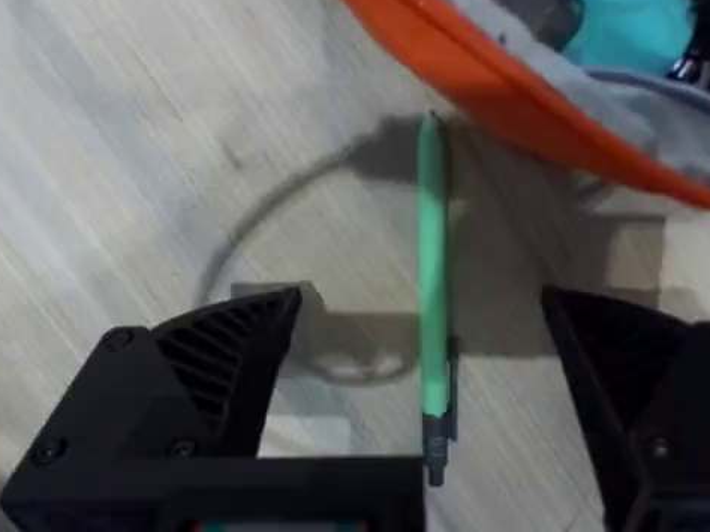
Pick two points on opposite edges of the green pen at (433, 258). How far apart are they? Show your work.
Actual size ≈ 14.6 cm
Edge pixels: (429, 113), (441, 484)
Size in pixels = √((441 - 429)² + (484 - 113)²) = 371 px
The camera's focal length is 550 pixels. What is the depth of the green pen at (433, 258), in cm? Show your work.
Depth = focal length · actual size / size in pixels = 550 · 14.6 / 371 = 21.6 cm
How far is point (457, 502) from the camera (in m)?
0.238
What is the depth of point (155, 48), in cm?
20.2
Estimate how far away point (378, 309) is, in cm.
21.7
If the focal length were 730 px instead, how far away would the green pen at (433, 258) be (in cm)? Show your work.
Depth = focal length · actual size / size in pixels = 730 · 14.6 / 371 = 28.7 cm
